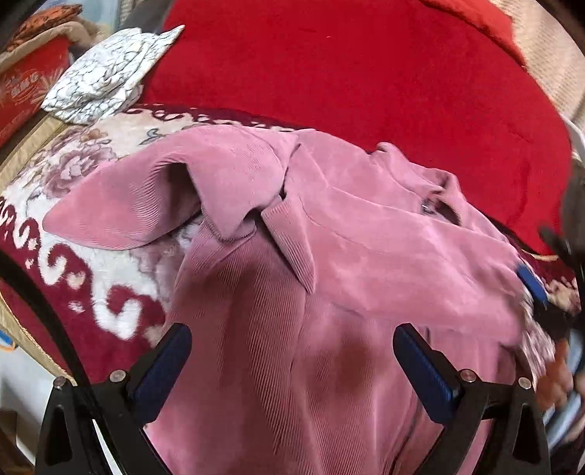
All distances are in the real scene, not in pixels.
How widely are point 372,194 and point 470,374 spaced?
24.2 centimetres

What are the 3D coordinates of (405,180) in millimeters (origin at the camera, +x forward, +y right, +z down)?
(304, 158, -83)

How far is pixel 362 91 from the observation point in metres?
0.392

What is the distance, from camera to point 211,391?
0.109 m

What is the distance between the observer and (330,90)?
0.397m

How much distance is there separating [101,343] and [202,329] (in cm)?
9.6

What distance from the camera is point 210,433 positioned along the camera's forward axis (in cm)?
9.1

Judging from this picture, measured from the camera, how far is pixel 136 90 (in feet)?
1.266

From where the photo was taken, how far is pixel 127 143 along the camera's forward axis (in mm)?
284

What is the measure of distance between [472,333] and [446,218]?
163mm

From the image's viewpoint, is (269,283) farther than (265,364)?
Yes

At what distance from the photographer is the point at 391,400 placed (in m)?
0.124

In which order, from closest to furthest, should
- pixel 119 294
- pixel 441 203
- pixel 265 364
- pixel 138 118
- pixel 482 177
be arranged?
pixel 265 364 → pixel 119 294 → pixel 441 203 → pixel 138 118 → pixel 482 177

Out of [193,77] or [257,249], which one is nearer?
[257,249]

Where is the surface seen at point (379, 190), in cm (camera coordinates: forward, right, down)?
(28.4, 10.9, -6.1)

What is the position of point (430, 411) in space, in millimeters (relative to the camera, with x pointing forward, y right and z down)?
(60, 52, 63)

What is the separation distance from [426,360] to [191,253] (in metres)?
0.158

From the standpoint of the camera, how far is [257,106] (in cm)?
41.5

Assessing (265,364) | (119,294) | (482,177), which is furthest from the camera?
(482,177)

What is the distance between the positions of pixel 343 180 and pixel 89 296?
0.293 meters

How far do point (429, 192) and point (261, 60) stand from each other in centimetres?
40.6

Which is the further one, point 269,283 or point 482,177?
point 482,177

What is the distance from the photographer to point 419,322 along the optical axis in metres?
0.166
